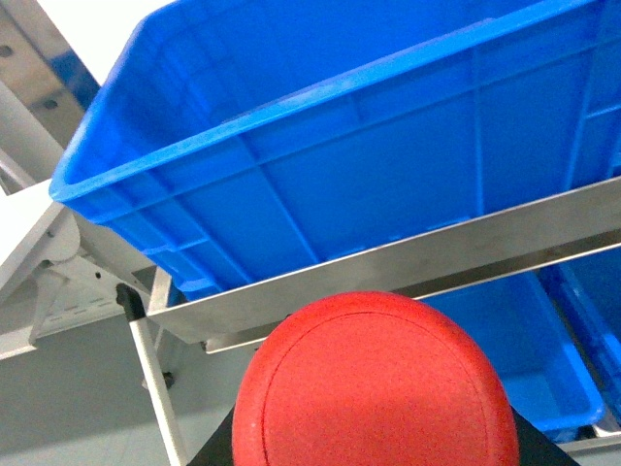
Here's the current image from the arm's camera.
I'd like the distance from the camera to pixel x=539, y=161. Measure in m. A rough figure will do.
I'd say 0.26 m.

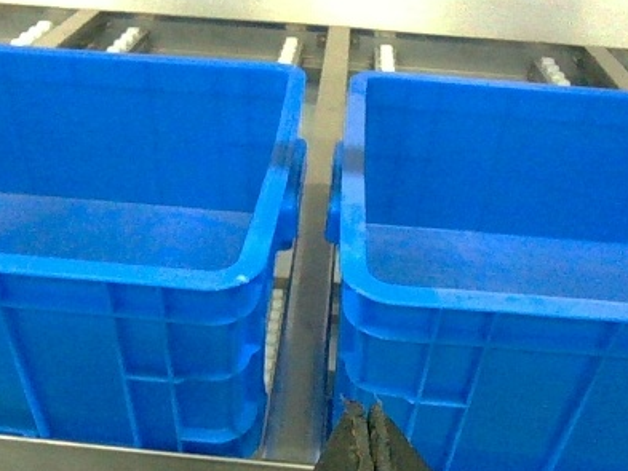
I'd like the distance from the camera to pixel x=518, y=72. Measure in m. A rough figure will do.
I'd say 1.17 m.

